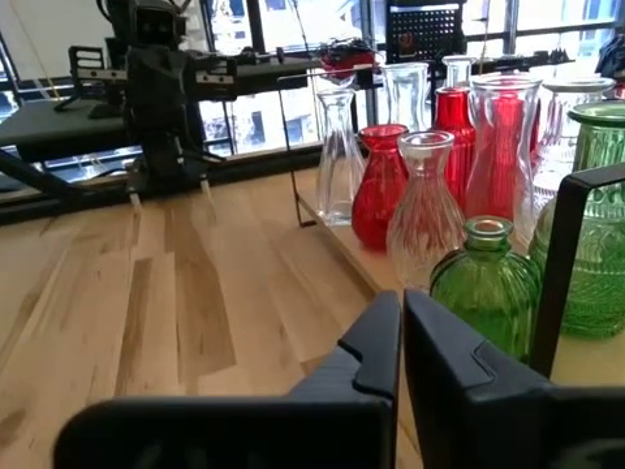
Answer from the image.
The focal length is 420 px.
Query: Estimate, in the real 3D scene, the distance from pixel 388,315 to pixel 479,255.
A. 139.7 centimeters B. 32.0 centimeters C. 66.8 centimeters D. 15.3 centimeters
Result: D. 15.3 centimeters
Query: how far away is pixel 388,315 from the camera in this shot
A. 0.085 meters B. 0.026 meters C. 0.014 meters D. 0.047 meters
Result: A. 0.085 meters
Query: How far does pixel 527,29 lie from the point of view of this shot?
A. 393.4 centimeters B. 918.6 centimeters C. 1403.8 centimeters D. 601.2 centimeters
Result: A. 393.4 centimeters
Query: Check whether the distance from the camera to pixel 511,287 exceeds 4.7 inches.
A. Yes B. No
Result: A. Yes
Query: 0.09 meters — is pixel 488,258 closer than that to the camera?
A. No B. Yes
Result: A. No
